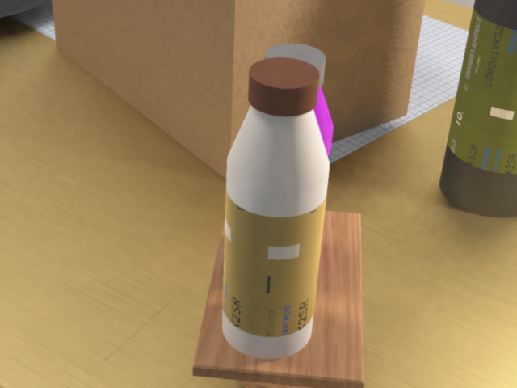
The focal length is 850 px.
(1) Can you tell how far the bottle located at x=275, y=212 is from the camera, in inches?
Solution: 14.7
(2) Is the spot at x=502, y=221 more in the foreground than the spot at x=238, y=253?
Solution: No
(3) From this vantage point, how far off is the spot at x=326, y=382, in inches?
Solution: 16.3
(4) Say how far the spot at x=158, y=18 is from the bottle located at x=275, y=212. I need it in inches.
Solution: 13.9
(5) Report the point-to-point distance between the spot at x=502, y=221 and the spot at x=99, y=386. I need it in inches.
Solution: 13.0
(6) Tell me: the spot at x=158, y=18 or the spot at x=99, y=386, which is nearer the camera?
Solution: spot at x=99, y=386
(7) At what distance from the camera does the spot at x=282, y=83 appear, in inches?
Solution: 13.8
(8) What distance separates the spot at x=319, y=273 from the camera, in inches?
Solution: 18.9
